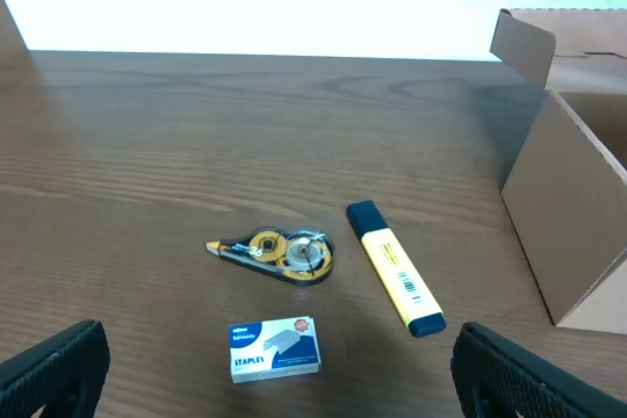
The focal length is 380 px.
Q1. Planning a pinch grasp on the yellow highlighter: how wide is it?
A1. 2.4 centimetres

